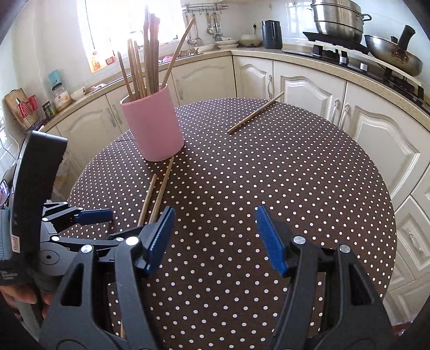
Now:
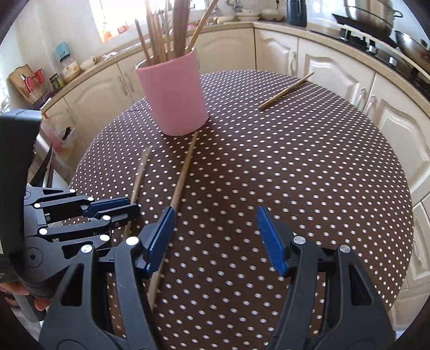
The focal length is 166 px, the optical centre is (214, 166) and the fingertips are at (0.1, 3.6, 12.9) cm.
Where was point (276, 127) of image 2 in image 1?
[243, 146]
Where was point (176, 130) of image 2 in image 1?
[156, 156]
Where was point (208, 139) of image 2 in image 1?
[183, 162]
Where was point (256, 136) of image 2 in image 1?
[224, 156]
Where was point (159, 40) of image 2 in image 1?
[139, 75]
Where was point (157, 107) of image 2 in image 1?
[139, 137]
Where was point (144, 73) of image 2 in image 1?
[127, 107]
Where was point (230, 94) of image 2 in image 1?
[204, 122]
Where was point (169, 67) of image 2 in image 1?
[148, 102]
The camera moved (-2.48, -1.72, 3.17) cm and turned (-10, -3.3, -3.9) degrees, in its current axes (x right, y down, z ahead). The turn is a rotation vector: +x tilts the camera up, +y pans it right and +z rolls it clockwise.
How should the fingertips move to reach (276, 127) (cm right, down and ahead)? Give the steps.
In image 1: (243, 146)
Lens distortion: too large to triangulate
Depth ≈ 22.7 cm
Right of the camera ≈ 9.1 cm
Down from the camera ≈ -5.7 cm
From the fingertips = (right, down, depth) − fingertips = (9.1, -5.7, 22.7) − (0.1, 3.6, 12.9) = (9.0, -9.3, 9.8) cm
Would closing now pinch that exact spot? no
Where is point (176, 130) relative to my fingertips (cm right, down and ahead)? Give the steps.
In image 1: (156, 156)
Lens distortion: small
With the camera's turn undone = (156, 156) rotated by (10, 3.3, 3.9) degrees = (167, 123)
Shift in x = 167 − 176 = -9 px, too small to triangulate
Depth ≈ 23.5 cm
Right of the camera ≈ -5.6 cm
Down from the camera ≈ -5.2 cm
From the fingertips = (right, down, depth) − fingertips = (-5.6, -5.2, 23.5) − (0.1, 3.6, 12.9) = (-5.7, -8.8, 10.6) cm
Would closing now pinch that exact spot? no
